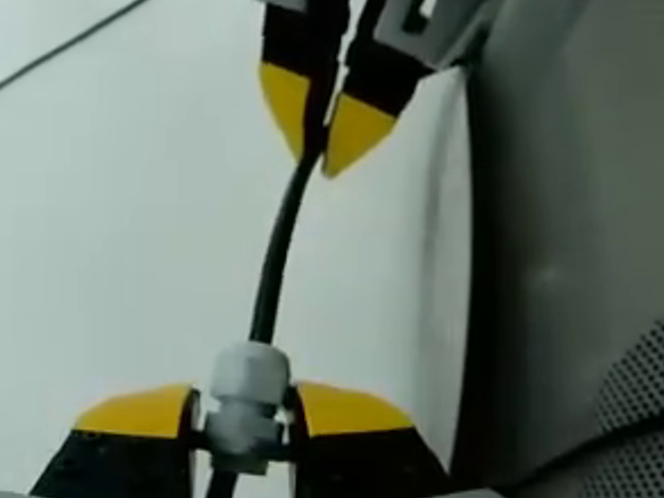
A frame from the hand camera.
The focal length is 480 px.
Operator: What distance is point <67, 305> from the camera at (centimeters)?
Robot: 27.8 centimeters or so.
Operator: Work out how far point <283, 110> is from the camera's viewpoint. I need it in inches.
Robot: Approximately 6.6 inches.
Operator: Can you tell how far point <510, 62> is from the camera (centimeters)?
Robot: 25.5 centimeters.
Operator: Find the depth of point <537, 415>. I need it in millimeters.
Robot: Maybe 192 millimeters.
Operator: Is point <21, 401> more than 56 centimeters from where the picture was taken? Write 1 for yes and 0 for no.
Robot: 0
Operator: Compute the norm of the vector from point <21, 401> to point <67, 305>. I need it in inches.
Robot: ~2.9 inches
